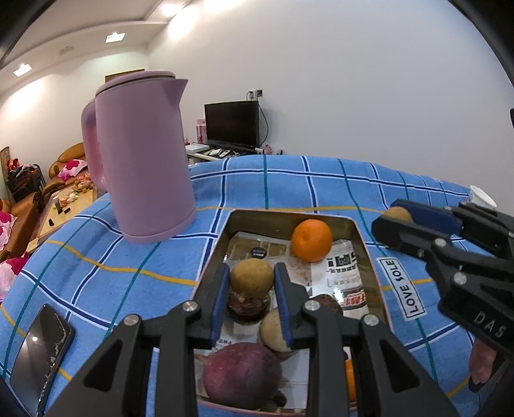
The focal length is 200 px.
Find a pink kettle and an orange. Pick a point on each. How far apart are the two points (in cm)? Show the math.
Pink kettle: pixel (132, 135), depth ≈ 18.2 cm
Orange: pixel (311, 241), depth ≈ 19.6 cm
Offset across the image ≈ 23.3 cm
Depth offset = 19.6 - 18.2 = 1.4 cm
Distance = sqrt(offset across the image^2 + depth offset^2) = sqrt(23.3^2 + 1.4^2) = 23.3 cm
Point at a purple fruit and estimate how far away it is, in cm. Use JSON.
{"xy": [243, 374], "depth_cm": 8.1}
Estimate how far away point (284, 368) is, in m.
0.12
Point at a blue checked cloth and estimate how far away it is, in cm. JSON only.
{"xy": [97, 278], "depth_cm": 18.2}
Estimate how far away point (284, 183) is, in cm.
33.1
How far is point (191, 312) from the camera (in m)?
0.07
